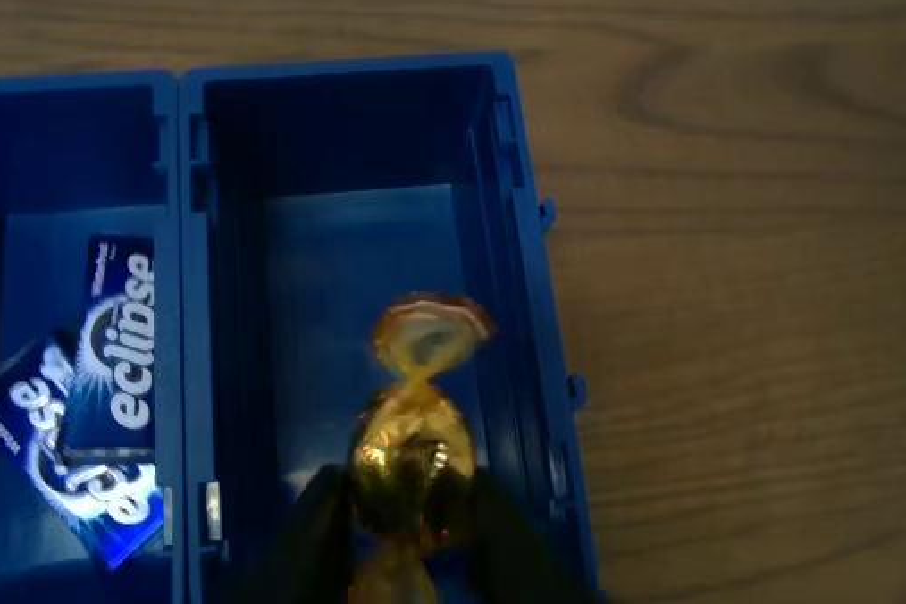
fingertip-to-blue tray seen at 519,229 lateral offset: Right 27 millimetres.
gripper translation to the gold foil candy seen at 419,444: Right 0 millimetres, up 6 millimetres, back 1 millimetre.
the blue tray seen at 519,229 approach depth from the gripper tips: 81 millimetres.
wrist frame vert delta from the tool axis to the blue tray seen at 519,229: Up 10 millimetres.
